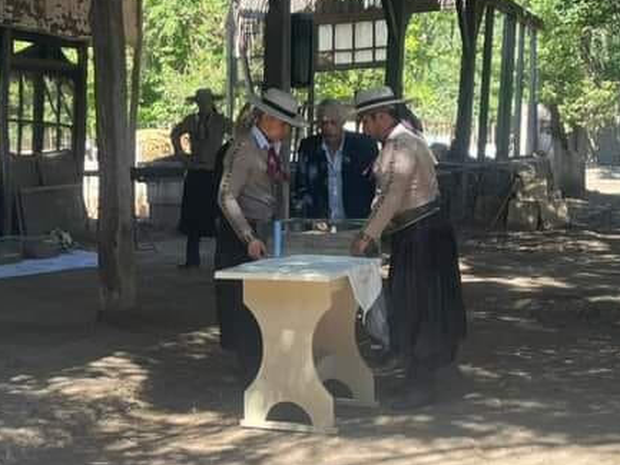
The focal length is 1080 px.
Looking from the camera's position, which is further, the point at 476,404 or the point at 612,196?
the point at 612,196

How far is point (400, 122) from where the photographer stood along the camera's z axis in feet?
19.4

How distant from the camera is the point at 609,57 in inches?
1202

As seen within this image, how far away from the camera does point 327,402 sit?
17.2 ft

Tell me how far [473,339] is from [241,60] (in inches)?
407

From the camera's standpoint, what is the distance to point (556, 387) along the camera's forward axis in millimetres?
6254

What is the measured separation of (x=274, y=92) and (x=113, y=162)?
198 centimetres

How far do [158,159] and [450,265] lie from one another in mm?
11535

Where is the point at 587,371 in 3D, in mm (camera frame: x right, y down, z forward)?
(1653, 826, 6644)

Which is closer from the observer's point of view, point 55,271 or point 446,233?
point 446,233

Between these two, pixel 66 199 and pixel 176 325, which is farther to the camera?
pixel 66 199

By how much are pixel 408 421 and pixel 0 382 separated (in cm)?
223

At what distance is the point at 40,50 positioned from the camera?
12.0 metres

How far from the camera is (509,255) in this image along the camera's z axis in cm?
1244

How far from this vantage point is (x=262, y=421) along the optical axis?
5.34 meters

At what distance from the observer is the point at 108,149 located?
292 inches

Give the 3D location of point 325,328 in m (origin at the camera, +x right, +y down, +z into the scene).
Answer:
(0.08, 0.52, 5.93)

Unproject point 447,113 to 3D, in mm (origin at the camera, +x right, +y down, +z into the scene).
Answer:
(3654, -3172, 29141)

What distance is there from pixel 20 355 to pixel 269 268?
6.91 feet

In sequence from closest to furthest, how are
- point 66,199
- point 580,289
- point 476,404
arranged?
1. point 476,404
2. point 580,289
3. point 66,199

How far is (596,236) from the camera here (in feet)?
48.8

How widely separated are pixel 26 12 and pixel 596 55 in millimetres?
21518

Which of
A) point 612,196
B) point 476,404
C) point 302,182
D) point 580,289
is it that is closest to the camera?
point 476,404
